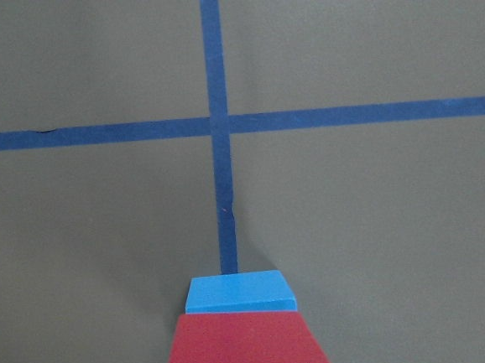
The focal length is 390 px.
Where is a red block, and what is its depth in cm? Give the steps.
Location: (260, 356)
Edges: (170, 357), (325, 357)
Span in pixels = 325 − 170 = 155 px
True span ≈ 4.9 cm
Distance = focal length × true span / span in pixels = 390 × 4.9 / 155 = 12.3 cm
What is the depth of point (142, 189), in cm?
21.7
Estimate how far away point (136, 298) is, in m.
0.224
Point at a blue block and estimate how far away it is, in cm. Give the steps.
Location: (262, 291)
Edges: (189, 292), (291, 290)
Span in pixels = √((291 − 189)² + (292 − 290)²) = 102 px
True span ≈ 5.0 cm
Distance = focal length × true span / span in pixels = 390 × 5.0 / 102 = 19.1 cm
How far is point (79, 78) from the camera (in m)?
0.211
